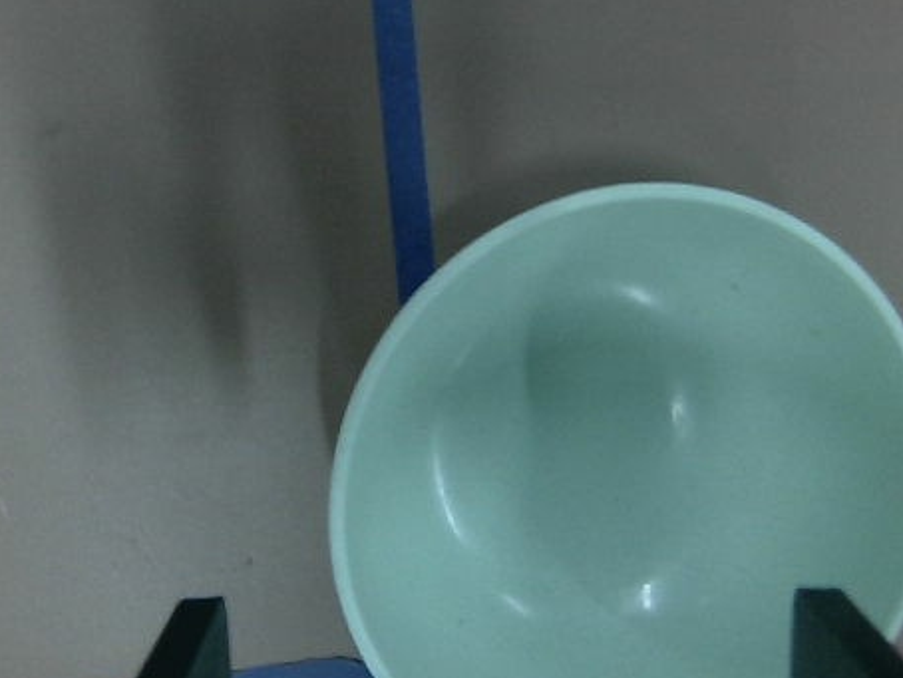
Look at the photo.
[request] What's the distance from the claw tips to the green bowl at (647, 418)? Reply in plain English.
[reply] 9.2 cm, roughly.
